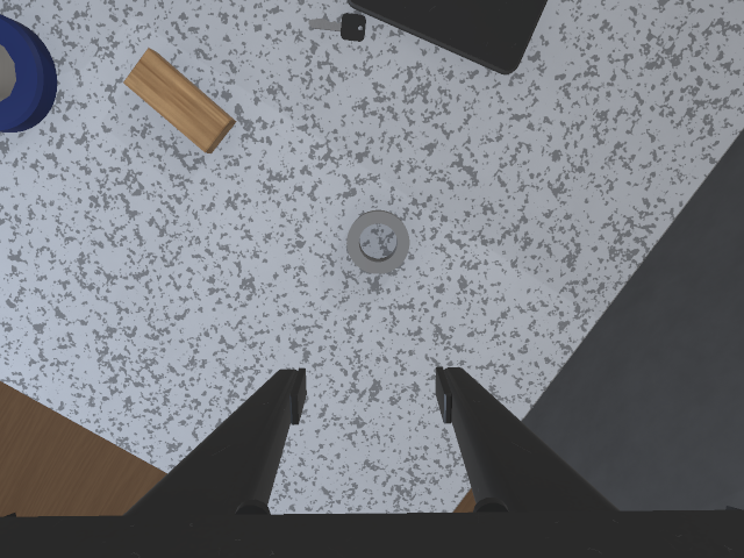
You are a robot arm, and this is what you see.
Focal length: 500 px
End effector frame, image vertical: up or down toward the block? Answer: up
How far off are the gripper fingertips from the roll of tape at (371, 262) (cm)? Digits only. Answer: 27.0
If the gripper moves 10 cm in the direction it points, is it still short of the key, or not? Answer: yes
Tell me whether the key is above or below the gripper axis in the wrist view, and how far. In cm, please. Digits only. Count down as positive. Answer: -16.6
